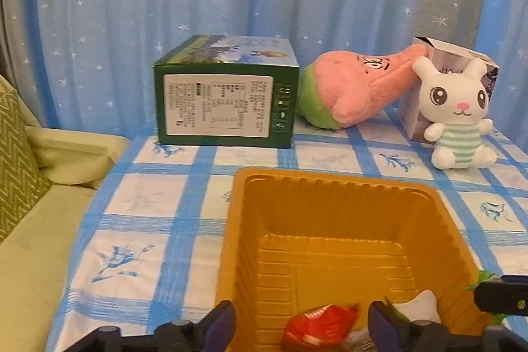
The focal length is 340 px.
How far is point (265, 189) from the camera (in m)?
0.324
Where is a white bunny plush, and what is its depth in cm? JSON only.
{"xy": [455, 101], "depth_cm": 45.0}
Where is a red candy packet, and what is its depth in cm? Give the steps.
Location: (325, 326)
Opposite edges: (285, 325), (352, 325)
Span in pixels = 352 - 285 = 67 px
Real span: about 5.2 cm
Distance = focal length * real span / span in pixels = 340 * 5.2 / 67 = 26.4 cm
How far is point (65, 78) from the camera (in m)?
0.826
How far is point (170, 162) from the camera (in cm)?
42.8
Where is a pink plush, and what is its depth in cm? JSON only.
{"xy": [352, 87], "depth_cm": 49.1}
